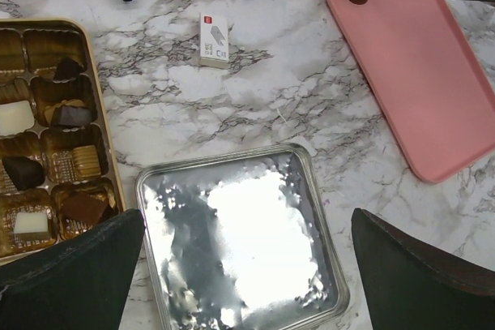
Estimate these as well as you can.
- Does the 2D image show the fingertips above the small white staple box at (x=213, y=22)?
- No.
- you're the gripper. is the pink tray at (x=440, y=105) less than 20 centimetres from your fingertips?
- no
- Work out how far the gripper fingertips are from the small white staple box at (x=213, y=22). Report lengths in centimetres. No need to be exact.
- 30 centimetres from the fingertips.
